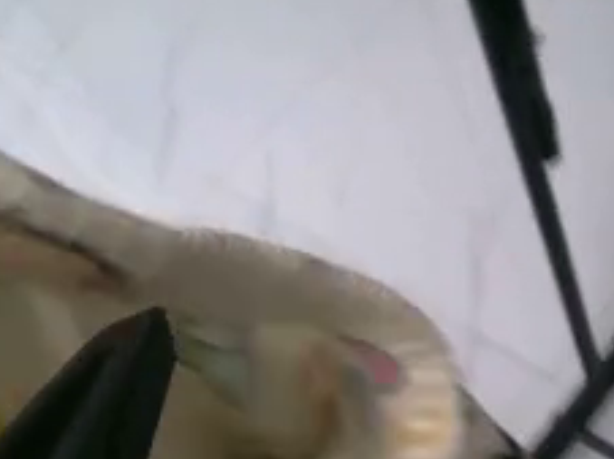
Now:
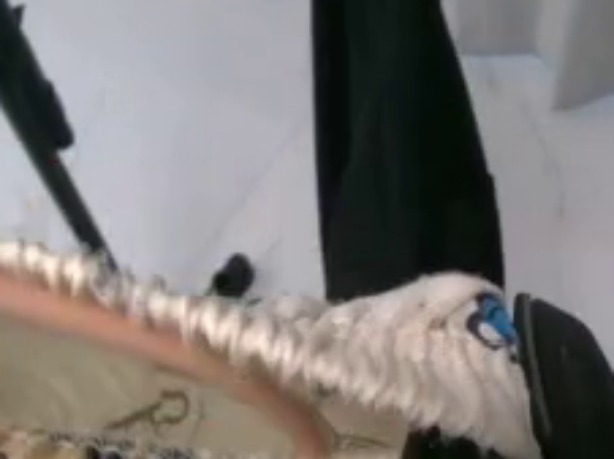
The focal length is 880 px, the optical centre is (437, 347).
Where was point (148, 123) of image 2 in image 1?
[589, 142]
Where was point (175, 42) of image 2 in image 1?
out of view
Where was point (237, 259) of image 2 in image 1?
out of view
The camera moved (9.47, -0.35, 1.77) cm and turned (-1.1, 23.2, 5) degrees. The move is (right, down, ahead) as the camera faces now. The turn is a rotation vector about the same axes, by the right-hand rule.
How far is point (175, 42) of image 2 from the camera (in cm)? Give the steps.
In image 1: out of view, so can't triangulate
Depth ≈ 146.0 cm
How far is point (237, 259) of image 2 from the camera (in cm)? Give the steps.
In image 1: out of view, so can't triangulate
Depth ≈ 122.6 cm
